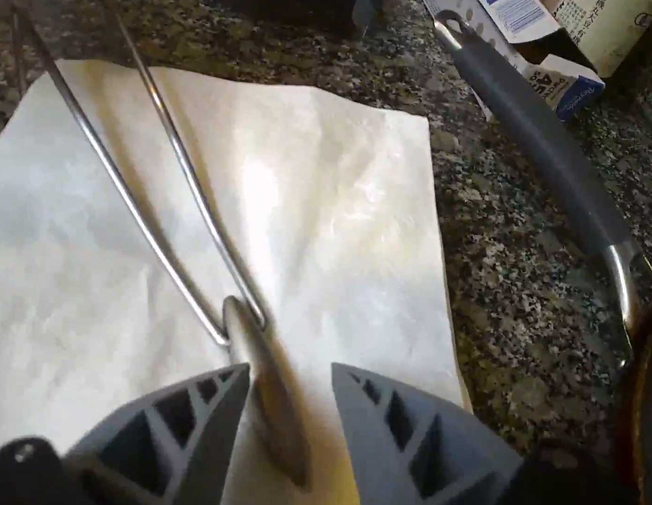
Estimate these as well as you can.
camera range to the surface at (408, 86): 31.1 centimetres
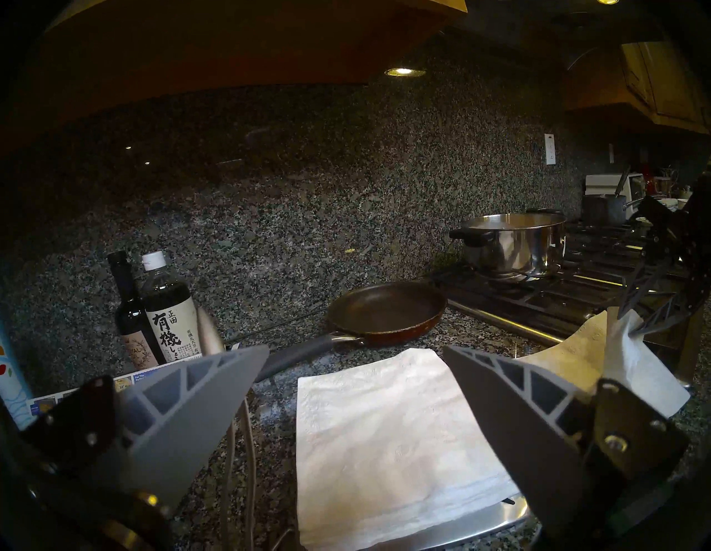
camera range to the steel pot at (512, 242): 46.6 centimetres
